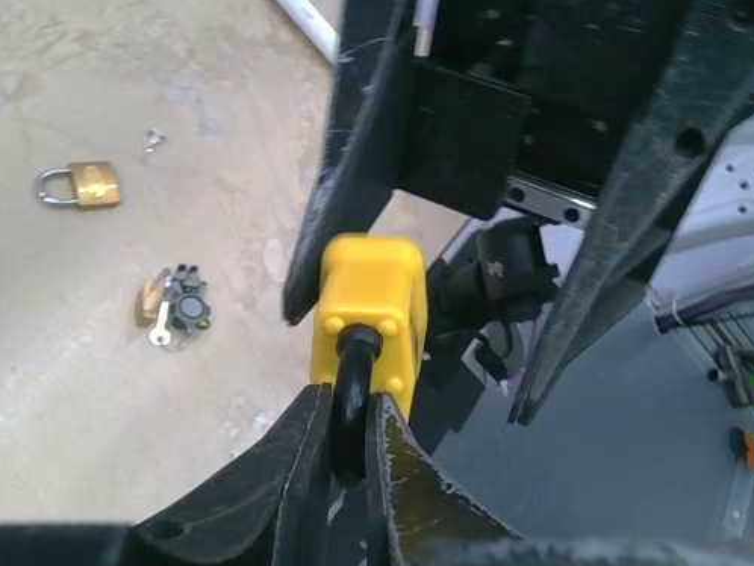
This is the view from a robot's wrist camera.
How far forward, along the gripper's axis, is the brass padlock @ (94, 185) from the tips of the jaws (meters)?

It's 0.322 meters.

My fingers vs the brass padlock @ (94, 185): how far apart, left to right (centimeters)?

21.9 centimeters left, roughly.

